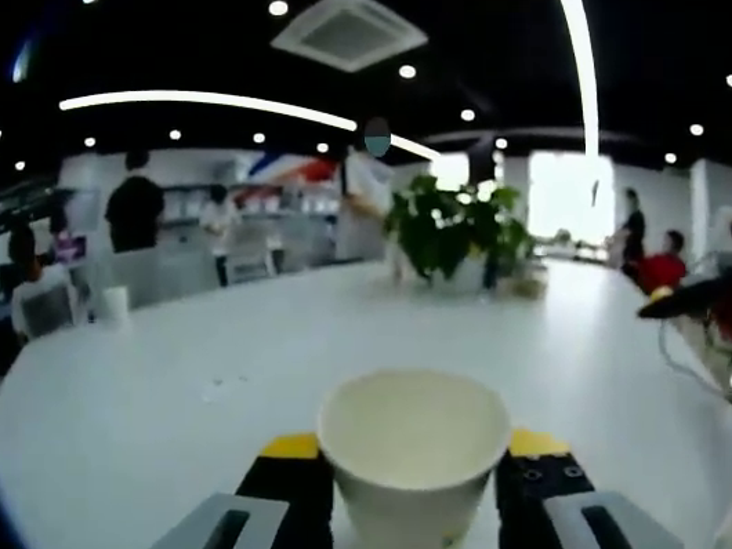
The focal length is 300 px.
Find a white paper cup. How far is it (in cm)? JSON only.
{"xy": [413, 509], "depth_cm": 7.3}
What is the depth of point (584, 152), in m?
3.98
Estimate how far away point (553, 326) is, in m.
0.51
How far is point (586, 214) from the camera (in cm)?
426.0
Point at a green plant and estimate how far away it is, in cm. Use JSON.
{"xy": [438, 226], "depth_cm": 63.6}
